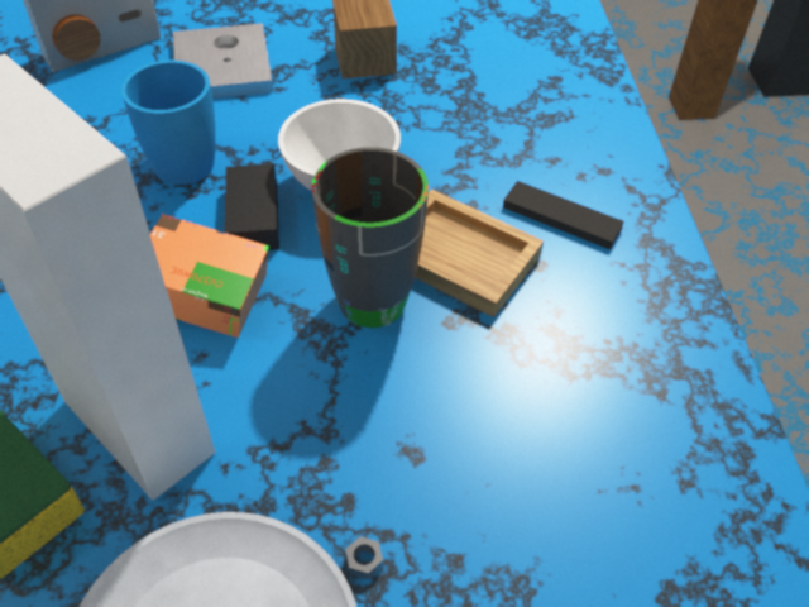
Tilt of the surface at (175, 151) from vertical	6 deg
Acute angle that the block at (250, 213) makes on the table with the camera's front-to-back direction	8 deg
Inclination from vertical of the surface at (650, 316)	90 deg
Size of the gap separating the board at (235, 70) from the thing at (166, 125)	0.057 meters
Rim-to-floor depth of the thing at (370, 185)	0.109 meters
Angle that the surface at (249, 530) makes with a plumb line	61 deg
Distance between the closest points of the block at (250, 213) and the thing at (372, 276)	0.058 meters
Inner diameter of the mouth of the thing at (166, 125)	0.059 meters
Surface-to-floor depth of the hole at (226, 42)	0.010 meters
